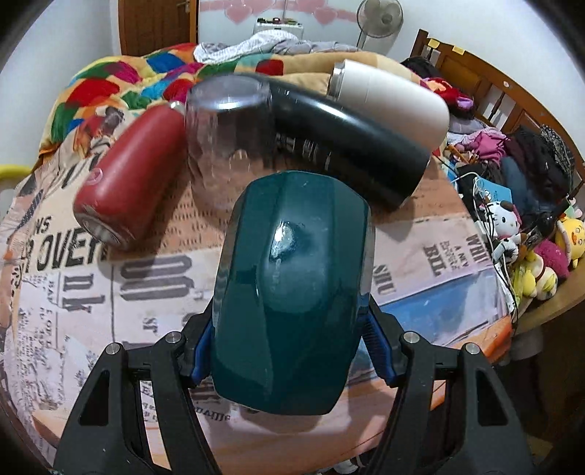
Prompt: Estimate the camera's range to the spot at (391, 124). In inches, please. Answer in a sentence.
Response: Along the camera's viewing axis, the spot at (391, 124) is 7.6 inches out.

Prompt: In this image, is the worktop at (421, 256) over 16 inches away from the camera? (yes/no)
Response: no

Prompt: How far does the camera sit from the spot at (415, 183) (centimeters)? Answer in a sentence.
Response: From the viewpoint of this photo, the spot at (415, 183) is 14.1 centimeters away.

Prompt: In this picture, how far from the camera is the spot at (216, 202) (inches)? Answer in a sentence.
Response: The spot at (216, 202) has a depth from the camera of 6.3 inches.

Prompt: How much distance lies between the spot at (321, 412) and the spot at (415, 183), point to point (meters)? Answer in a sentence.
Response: Measured point to point, the spot at (321, 412) and the spot at (415, 183) are 0.150 meters apart.

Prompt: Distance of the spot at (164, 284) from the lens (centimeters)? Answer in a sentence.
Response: The depth of the spot at (164, 284) is 12.9 centimeters.

